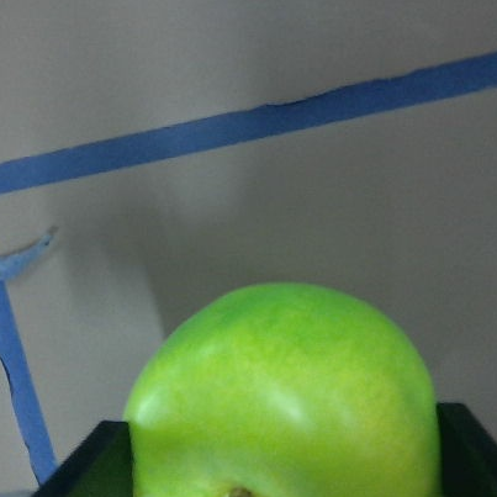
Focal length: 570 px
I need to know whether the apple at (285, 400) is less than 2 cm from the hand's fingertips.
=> no
